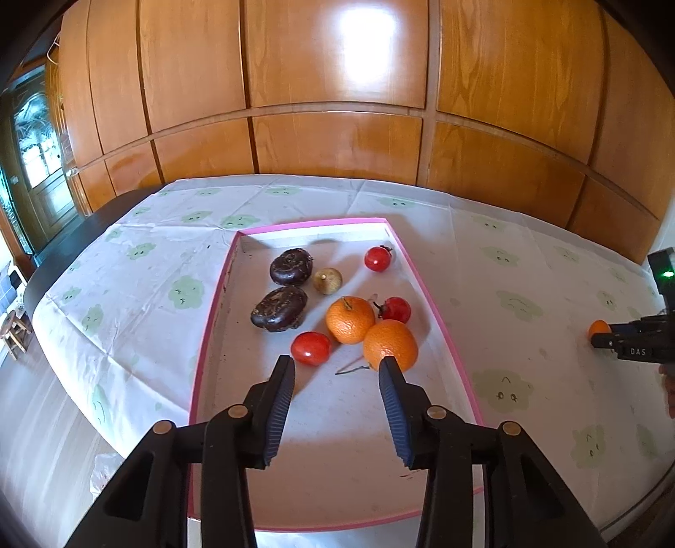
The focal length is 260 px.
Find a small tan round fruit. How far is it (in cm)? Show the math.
Position in the image: (327, 280)
Endpoints: (315, 287), (340, 274)
Apparent span = √((340 − 315)² + (287 − 274)²) = 28 px
Actual span ≈ 2.7 cm
Depth = focal length × actual span ÷ apparent span = 260 × 2.7 ÷ 28 = 25.1 cm
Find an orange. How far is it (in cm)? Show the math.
Position in the image: (387, 337)
Endpoints: (363, 345), (417, 345)
Apparent span = 417 − 363 = 54 px
Actual span ≈ 3.8 cm
Depth = focal length × actual span ÷ apparent span = 260 × 3.8 ÷ 54 = 18.3 cm
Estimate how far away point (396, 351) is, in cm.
17.1
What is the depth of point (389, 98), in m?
0.377
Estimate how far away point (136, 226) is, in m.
0.419
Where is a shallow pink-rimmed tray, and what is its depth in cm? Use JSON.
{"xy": [336, 472], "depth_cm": 14.2}
